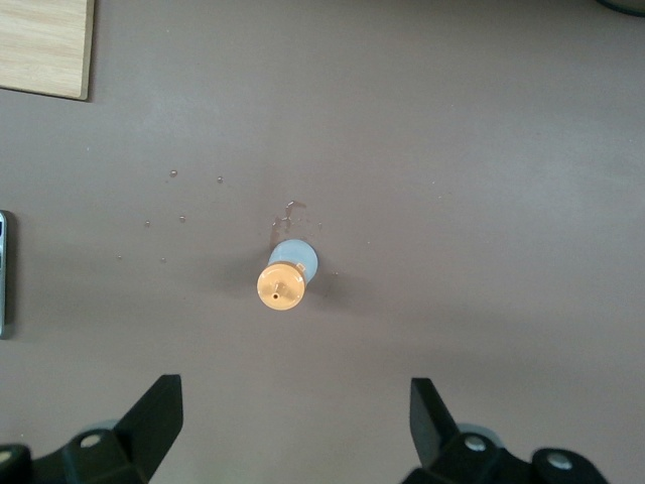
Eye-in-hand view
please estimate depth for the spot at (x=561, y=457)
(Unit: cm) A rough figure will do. about 9 centimeters
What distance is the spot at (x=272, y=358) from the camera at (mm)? about 609 millimeters
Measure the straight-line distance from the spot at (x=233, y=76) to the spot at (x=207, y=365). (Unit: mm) about 439 millimeters
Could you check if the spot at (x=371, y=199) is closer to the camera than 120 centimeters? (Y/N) Y
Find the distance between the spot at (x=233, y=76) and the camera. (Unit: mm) about 555 millimeters
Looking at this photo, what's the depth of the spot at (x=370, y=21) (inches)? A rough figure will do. about 21 inches
